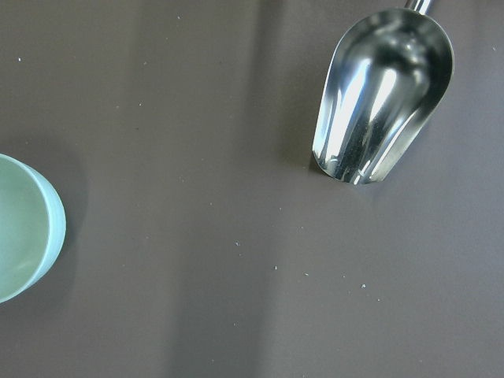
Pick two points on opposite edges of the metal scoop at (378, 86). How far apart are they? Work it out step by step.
True size ≈ 9.3 cm
Endpoints: (333, 57), (427, 118)
Size in pixels = √((427 − 333)² + (118 − 57)²) = 112 px
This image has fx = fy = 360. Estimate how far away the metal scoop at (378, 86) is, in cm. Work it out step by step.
Distance = focal length × true size ÷ size in pixels = 360 × 9.3 ÷ 112 = 29.9 cm
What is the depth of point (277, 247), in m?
0.341
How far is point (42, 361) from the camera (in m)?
0.363
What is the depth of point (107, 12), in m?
0.375
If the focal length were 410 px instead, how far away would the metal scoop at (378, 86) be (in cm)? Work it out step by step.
Distance = focal length × true size ÷ size in pixels = 410 × 9.3 ÷ 112 = 34.0 cm
